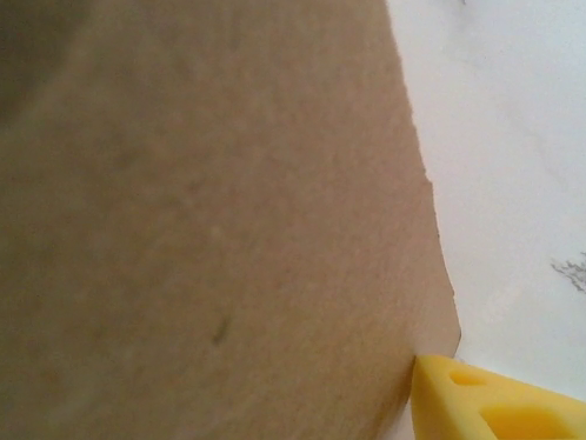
What is the depth separation between the cardboard panel at [177, 207] and pixel [564, 262], the farther of the two? Use a full sentence. -> Relative to the cardboard panel at [177, 207], pixel [564, 262] is further back by 10.3 cm.
What is the depth separation between pixel [528, 438] and pixel [461, 10], the farther of the two? Use a full sentence. -> Relative to pixel [528, 438], pixel [461, 10] is further back by 12.3 cm.
What is the depth separation between pixel [412, 395] and pixel [530, 133], the farther of the two? Use a full sentence. -> Relative to pixel [412, 395], pixel [530, 133] is further back by 7.1 cm.
How far away from the viewer does pixel [439, 199] sit? Use a full sentence. -> The camera is separated from pixel [439, 199] by 16.9 cm.
In this picture, how far from the camera is pixel [465, 308]? Use a full sentence. -> The distance from the camera to pixel [465, 308] is 15.3 cm.
I want to know how far the cardboard panel at [177, 207] is from pixel [528, 438]. Use a full sentence. -> In the real scene, the cardboard panel at [177, 207] and pixel [528, 438] are separated by 6.5 cm, point to point.
